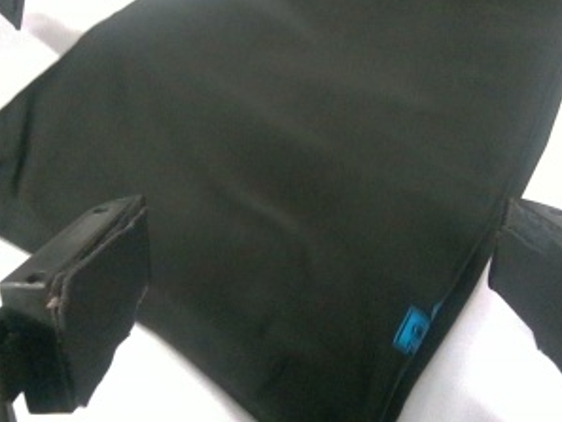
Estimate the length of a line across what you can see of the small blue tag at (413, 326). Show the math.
Real size ~ 1.3 cm
Edges: (402, 350), (421, 313)
Size in the image = sqrt((421 - 402)**2 + (350 - 313)**2) = 42 px
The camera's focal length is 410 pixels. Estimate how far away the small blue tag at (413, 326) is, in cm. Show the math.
Distance from the camera = focal length * real size / size in the image = 410 * 1.3 / 42 = 12.7 cm
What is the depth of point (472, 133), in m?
0.163
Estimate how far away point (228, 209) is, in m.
0.156
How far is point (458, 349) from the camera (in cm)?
12.8
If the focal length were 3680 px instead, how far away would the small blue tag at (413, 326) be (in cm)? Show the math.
Distance from the camera = focal length * real size / size in the image = 3680 * 1.3 / 42 = 113.9 cm
